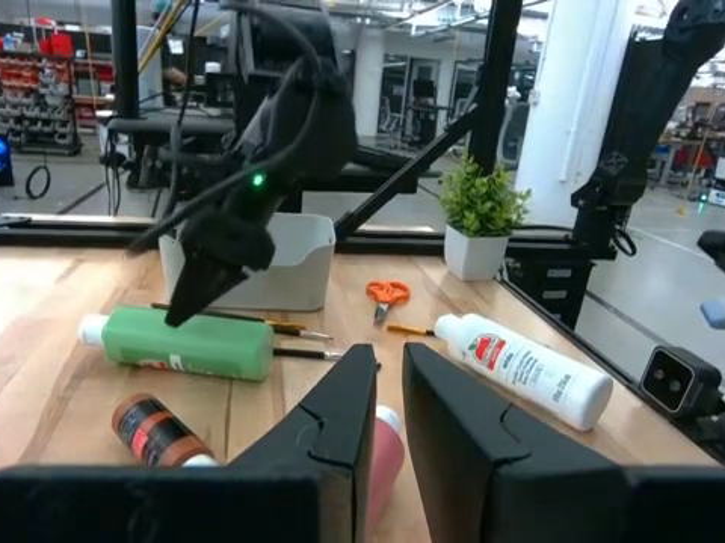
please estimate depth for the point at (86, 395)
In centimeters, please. 35.9 centimeters
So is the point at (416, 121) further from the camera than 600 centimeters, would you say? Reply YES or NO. NO
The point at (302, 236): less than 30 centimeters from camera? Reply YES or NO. NO
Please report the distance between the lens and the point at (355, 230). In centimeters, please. 73.8 centimeters
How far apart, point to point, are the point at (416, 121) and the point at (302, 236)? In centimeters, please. 351.4 centimeters
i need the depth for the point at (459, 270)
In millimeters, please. 653 millimeters
